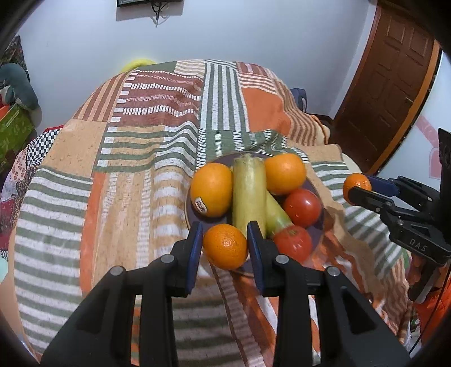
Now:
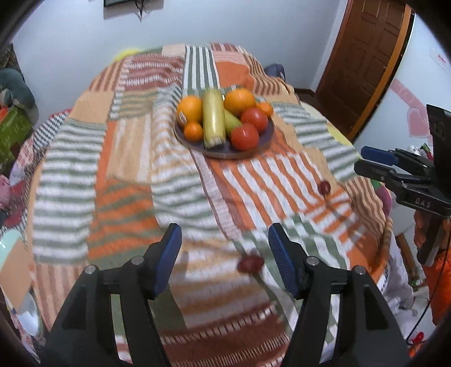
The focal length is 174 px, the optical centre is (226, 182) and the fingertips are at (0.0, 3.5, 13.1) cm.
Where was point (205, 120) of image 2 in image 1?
[236, 212]
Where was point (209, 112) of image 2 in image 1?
[245, 200]
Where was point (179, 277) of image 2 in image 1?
out of view
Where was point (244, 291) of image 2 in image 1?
out of view
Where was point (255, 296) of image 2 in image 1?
out of view
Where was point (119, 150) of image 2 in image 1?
[107, 230]
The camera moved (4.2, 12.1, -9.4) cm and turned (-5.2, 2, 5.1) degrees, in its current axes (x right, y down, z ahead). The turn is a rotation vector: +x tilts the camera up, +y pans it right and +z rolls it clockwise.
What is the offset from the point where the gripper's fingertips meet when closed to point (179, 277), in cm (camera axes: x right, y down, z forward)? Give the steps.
In image 1: out of view, so can't triangulate
Depth ~ 15.1 cm
Right of the camera ~ -4.6 cm
Down from the camera ~ 9.5 cm
From the fingertips = (right, down, depth) - fingertips = (-4.6, 9.5, 15.1) - (0.0, 3.5, 13.1) = (-4.6, 6.0, 2.0) cm
Would closing now pinch that exact spot? no
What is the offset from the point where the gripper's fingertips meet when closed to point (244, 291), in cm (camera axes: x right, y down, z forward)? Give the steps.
In image 1: out of view, so can't triangulate
Depth ~ 14.2 cm
Right of the camera ~ 1.8 cm
Down from the camera ~ 10.4 cm
From the fingertips = (right, down, depth) - fingertips = (1.8, 10.4, 14.2) - (0.0, 3.5, 13.1) = (1.8, 6.9, 1.1) cm
Would closing now pinch that exact spot? no
